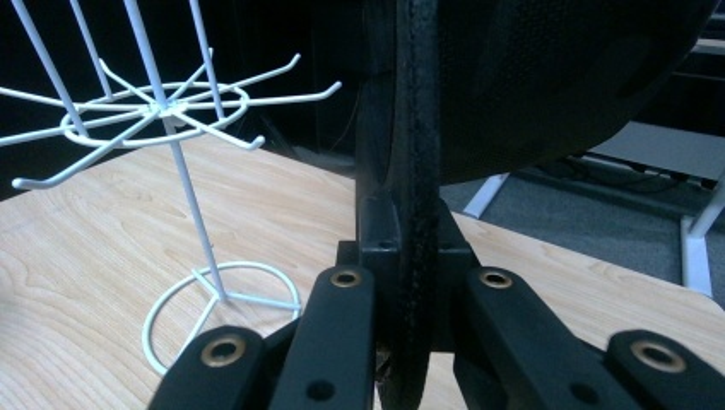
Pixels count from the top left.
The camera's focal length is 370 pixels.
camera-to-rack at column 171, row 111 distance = 21.6 centimeters
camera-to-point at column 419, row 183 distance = 6.6 centimeters
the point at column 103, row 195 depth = 51.1 centimeters
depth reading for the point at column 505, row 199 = 159.1 centimeters
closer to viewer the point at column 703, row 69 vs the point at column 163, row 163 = The point at column 163, row 163
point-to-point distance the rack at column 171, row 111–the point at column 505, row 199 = 155.5 centimeters
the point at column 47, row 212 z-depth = 47.6 centimeters
